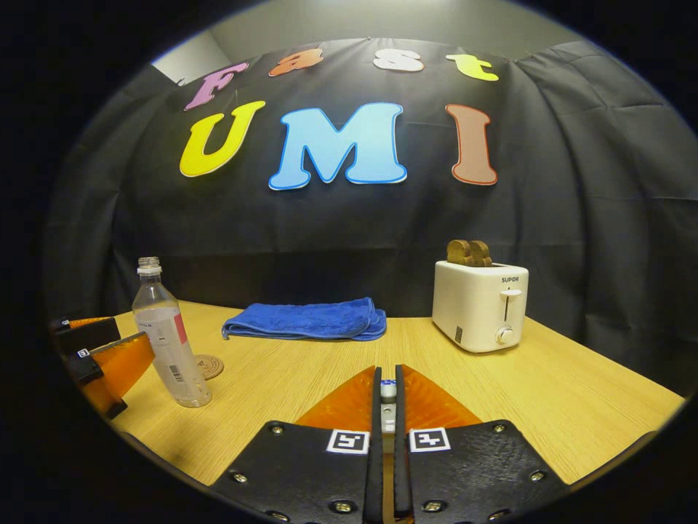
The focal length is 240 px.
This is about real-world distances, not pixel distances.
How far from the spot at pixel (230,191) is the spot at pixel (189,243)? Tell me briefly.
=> 22.7cm or so.
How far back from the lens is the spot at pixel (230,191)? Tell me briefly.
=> I'd say 55.0cm.
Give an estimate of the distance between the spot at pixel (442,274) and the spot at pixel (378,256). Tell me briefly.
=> 16.0cm
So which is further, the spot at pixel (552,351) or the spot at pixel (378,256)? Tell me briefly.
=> That would be the spot at pixel (378,256).
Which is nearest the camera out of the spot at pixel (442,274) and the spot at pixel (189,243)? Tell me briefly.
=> The spot at pixel (442,274) is the nearer one.
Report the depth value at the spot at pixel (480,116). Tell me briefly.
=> Roughly 49.1cm.
